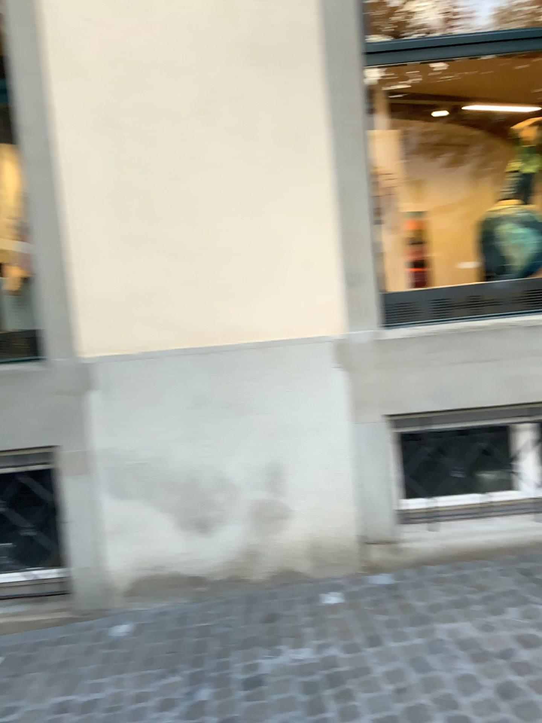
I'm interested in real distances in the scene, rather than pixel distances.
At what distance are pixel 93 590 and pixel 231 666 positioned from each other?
1.00 meters

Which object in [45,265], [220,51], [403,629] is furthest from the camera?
[45,265]

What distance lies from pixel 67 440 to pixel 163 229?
1.14m

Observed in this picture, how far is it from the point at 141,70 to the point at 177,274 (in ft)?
3.15

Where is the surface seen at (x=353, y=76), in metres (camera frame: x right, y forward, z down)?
(0.38, 2.77, -1.27)

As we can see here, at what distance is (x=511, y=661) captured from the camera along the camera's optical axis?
2.14 m

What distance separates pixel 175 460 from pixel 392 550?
1145 mm

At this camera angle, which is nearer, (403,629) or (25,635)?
(403,629)

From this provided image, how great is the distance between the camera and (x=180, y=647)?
2.59m

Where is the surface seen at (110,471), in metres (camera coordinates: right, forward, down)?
(-0.79, 2.97, 0.58)

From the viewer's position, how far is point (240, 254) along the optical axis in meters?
2.87

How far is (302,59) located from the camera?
2.78m

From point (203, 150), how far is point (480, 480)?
213 centimetres

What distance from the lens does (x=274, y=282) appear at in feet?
9.41

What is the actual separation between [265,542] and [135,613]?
720 mm

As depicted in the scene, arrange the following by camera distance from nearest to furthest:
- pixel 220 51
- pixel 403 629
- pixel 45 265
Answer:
1. pixel 403 629
2. pixel 220 51
3. pixel 45 265

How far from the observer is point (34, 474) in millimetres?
3225

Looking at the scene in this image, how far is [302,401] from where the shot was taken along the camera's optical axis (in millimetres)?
2898

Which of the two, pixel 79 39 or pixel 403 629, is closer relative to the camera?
pixel 403 629

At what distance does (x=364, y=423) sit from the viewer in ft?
9.48

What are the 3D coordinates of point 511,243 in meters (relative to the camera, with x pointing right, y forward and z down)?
(1.31, 3.28, -0.60)

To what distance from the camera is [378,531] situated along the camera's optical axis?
2924mm

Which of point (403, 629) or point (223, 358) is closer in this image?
point (403, 629)
